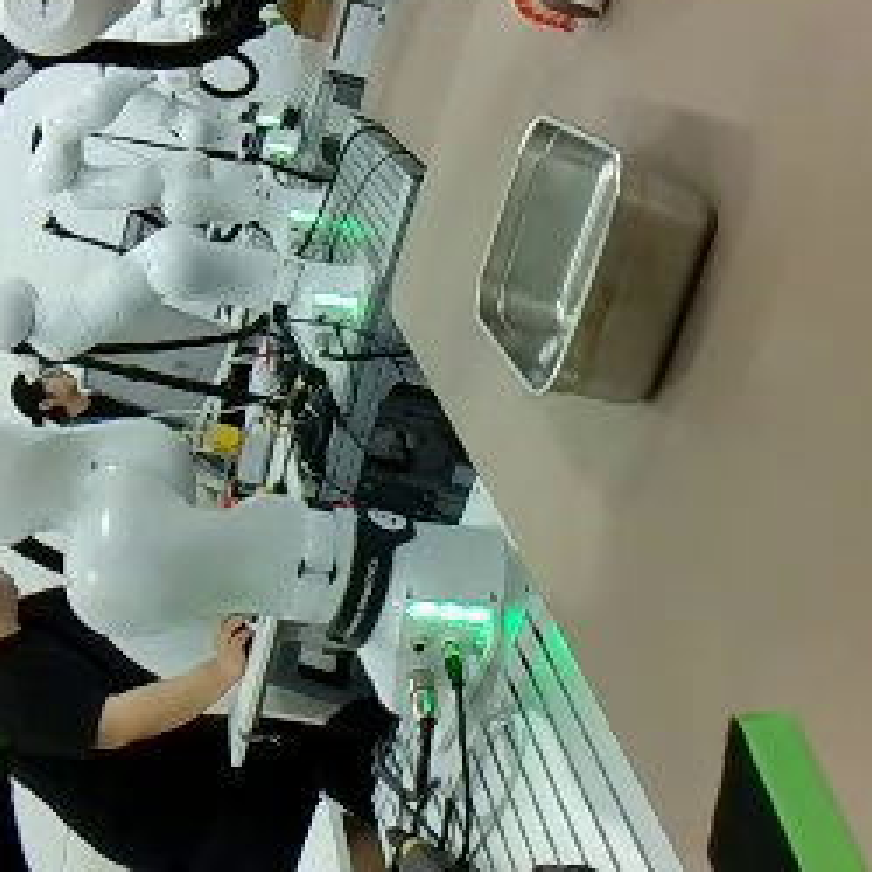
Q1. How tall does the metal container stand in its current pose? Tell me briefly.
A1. It's 0.060 m tall.

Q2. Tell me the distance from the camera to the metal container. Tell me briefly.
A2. About 0.570 m.

